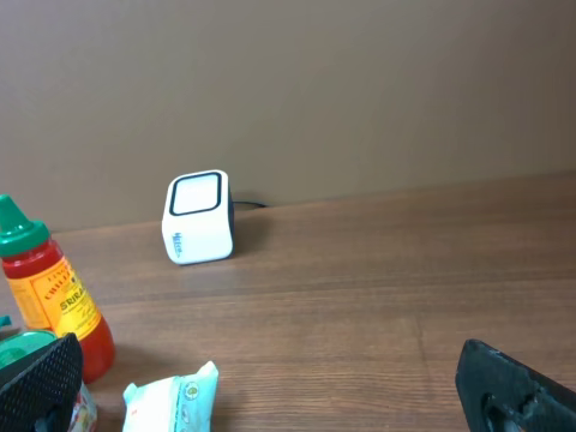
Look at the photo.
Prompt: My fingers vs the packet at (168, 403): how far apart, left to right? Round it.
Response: Left 7 cm

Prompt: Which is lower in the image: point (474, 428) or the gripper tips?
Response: Point (474, 428)

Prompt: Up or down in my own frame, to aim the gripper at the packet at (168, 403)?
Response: Down

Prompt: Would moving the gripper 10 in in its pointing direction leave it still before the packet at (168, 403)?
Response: No

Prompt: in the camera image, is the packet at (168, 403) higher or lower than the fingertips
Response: Lower

